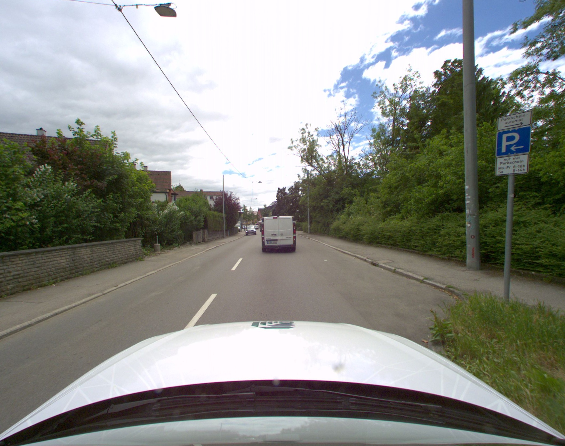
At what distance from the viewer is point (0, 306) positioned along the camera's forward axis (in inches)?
203

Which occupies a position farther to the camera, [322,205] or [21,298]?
[322,205]

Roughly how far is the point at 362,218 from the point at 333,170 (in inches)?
541

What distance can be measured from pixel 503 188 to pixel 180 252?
1505cm

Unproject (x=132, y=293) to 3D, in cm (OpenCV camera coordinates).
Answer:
(-385, 178, 642)

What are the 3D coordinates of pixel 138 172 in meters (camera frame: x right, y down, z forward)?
(-8.09, -2.79, 14.05)

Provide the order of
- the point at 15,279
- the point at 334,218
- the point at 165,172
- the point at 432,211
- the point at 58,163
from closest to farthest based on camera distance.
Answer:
the point at 15,279
the point at 58,163
the point at 432,211
the point at 334,218
the point at 165,172

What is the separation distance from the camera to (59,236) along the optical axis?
27.0 feet

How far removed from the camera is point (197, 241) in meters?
21.0

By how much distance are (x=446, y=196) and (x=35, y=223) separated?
48.8ft

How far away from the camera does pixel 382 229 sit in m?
14.2

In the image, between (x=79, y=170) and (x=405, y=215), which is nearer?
(x=79, y=170)

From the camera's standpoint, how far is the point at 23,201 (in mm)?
6853

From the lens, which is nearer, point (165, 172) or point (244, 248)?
point (244, 248)

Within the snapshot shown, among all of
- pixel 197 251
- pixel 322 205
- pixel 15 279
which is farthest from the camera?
pixel 322 205

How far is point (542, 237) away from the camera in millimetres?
6191

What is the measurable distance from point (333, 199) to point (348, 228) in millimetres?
7580

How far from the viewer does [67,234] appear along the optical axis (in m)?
8.44

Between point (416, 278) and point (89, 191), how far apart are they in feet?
38.4

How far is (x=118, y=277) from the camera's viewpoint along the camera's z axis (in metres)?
8.21

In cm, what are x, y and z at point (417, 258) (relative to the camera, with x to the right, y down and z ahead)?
(500, 130, 990)

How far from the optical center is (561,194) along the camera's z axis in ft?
28.2

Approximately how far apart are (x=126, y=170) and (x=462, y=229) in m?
13.6
